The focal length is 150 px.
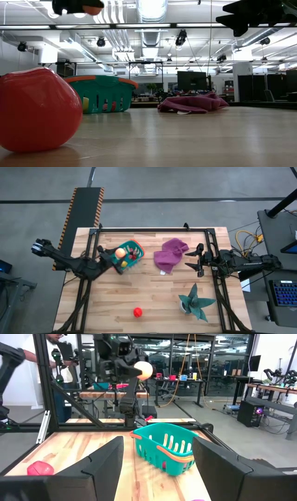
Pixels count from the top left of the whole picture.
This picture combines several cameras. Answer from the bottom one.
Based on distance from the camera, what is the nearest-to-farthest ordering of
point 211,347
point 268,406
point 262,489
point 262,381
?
point 262,489 < point 268,406 < point 262,381 < point 211,347

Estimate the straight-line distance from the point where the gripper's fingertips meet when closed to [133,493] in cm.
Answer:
33.3

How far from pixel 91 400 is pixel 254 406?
3.193 metres

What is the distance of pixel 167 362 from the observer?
4.658m

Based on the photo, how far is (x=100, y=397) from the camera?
1.721 metres

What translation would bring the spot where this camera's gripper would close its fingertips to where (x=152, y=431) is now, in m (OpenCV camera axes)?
(0.004, 0.040, 0.509)

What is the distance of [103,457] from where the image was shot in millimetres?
71

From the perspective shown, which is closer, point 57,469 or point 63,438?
point 57,469

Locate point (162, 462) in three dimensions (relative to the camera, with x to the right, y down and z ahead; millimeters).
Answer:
(41, 140, 465)

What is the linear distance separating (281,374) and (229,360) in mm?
1858

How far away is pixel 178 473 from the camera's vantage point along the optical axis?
43.8 cm

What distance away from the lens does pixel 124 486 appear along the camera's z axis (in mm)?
406

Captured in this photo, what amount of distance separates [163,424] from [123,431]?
0.228 meters

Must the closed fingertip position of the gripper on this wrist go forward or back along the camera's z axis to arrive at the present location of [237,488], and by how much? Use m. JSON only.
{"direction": "back", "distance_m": 0.046}

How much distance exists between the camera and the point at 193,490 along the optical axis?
1.318 feet

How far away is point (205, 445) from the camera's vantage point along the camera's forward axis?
0.089 meters

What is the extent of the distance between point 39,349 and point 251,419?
371.3 cm

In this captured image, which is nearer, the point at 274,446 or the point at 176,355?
the point at 274,446

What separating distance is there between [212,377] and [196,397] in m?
0.795

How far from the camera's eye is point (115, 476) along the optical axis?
8.4cm

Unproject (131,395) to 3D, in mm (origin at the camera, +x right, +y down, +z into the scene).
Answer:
(-82, -102, 716)

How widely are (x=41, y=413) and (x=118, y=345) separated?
3.833 m

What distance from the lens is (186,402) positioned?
5.114m

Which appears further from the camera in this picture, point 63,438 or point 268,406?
point 268,406

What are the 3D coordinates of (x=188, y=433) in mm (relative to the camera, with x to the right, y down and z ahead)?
(143, 60, 546)

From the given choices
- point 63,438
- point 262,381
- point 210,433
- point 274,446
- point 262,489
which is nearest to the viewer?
point 262,489

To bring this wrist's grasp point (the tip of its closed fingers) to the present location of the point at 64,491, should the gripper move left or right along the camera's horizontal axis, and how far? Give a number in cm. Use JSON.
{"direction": "left", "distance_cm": 3.3}
